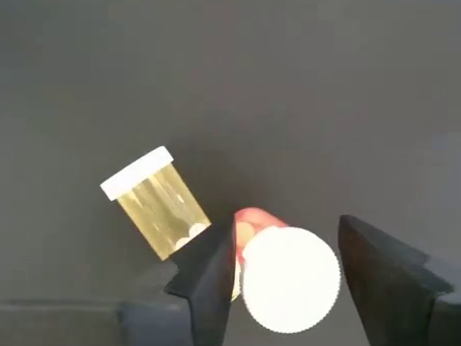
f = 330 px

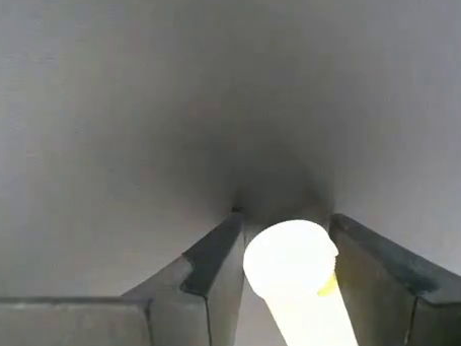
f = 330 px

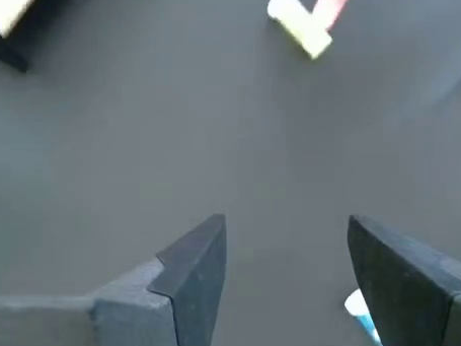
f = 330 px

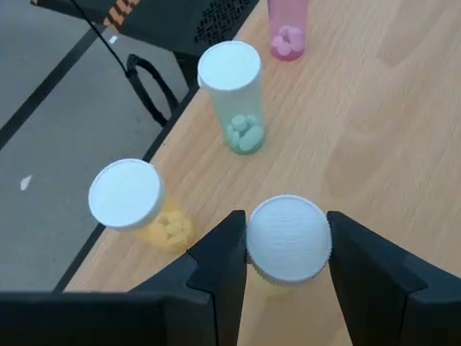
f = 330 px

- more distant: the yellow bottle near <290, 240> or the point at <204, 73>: The point at <204, 73>
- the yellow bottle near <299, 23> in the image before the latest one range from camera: 294 millimeters
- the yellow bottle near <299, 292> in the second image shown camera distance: 91 millimeters
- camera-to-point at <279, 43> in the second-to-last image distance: 301 millimeters
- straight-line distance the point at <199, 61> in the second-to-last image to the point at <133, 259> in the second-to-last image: 172 millimeters
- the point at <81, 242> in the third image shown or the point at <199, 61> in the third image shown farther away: The point at <199, 61> in the third image shown
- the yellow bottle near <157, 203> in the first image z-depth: 120 millimeters
